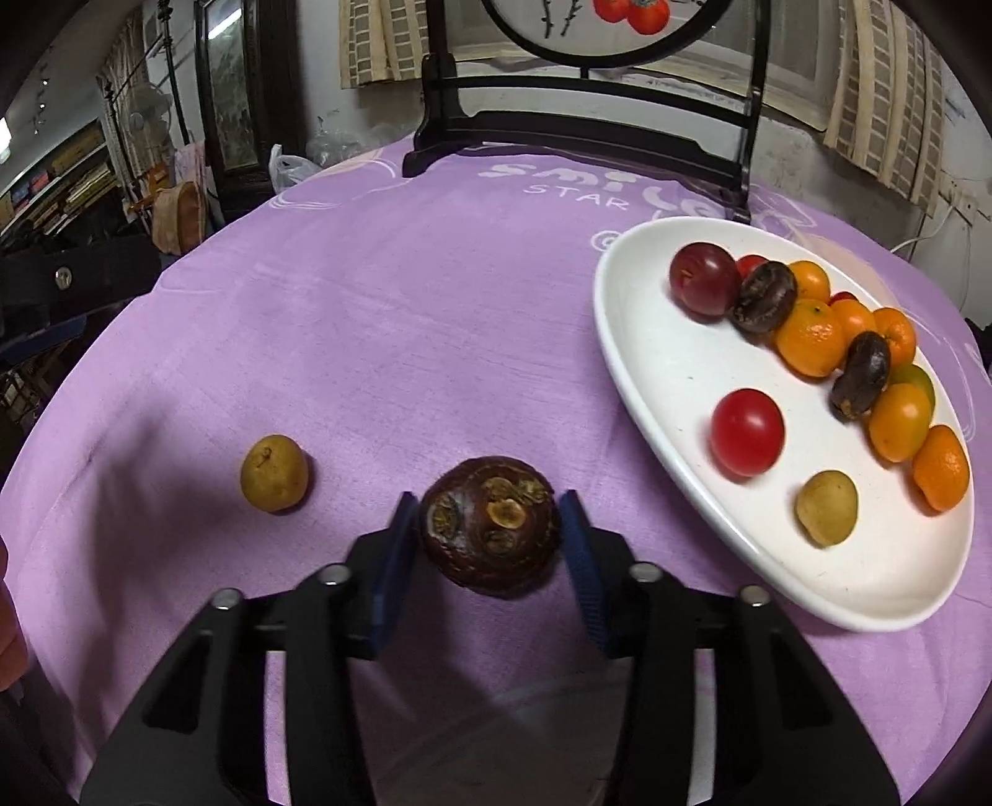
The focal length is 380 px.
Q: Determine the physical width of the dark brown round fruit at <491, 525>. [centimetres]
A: 4
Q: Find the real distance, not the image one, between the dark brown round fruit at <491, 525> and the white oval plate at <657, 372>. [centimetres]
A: 10
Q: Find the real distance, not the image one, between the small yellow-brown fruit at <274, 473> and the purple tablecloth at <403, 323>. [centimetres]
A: 10
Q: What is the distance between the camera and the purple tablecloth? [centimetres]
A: 19
